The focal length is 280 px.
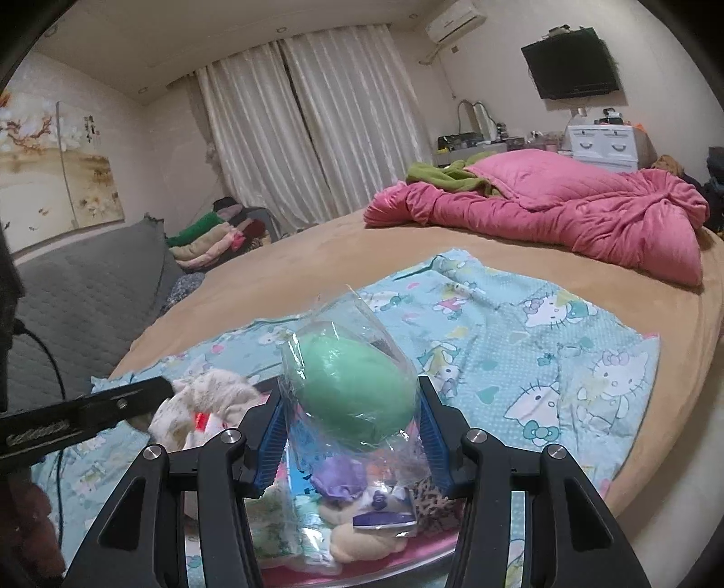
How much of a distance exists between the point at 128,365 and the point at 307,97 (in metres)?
2.86

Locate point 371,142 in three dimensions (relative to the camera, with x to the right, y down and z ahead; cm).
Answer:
(16.0, -181.2, 264.5)

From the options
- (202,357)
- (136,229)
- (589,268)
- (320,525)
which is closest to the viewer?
(320,525)

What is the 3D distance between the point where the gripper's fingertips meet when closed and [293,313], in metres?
0.56

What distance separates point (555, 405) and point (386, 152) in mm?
3100

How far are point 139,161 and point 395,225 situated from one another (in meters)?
2.49

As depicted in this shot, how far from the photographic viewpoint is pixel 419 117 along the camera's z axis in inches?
103.54

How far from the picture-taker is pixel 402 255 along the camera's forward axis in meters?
0.79

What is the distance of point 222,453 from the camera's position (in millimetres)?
66

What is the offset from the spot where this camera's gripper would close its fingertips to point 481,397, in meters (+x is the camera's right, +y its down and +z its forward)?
(0.141, 0.063, 0.156)

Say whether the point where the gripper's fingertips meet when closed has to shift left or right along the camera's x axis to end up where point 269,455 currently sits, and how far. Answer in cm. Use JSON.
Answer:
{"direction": "left", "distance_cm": 2.9}

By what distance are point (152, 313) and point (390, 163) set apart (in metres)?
2.71

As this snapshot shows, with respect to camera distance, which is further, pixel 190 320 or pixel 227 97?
pixel 227 97

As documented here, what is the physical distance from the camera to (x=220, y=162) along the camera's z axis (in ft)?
7.75

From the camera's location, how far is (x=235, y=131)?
225.7 cm

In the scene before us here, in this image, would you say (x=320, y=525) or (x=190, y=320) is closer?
(x=320, y=525)

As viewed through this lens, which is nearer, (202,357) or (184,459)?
(184,459)

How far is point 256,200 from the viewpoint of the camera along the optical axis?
258.5cm

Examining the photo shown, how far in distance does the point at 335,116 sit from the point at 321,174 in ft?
2.23

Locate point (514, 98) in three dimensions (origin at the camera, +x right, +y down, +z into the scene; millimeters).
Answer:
(1446, -1940, 1705)

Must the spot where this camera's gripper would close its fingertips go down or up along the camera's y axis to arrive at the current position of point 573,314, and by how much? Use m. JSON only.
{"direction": "up", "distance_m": 0.029}

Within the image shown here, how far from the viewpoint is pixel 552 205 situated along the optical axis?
51.4 centimetres

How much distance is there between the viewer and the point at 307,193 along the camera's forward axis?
2703 mm

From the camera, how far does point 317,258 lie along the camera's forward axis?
106.8cm

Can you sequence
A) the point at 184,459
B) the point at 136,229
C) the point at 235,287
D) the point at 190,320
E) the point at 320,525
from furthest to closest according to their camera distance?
the point at 136,229
the point at 235,287
the point at 190,320
the point at 320,525
the point at 184,459

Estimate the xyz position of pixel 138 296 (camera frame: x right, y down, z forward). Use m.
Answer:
(-1.140, -0.072, 1.133)

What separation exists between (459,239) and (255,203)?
7.953ft
